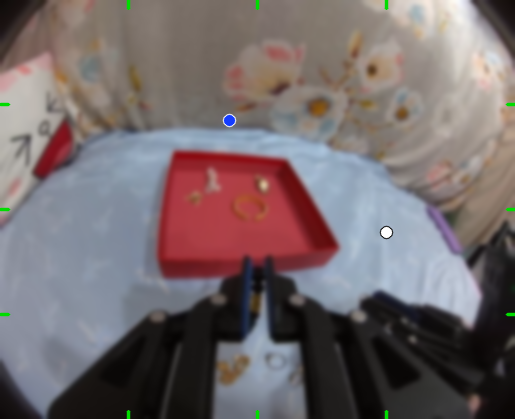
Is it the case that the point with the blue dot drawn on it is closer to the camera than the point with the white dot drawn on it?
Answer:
No.
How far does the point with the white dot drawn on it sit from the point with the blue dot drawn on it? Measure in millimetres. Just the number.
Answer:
497
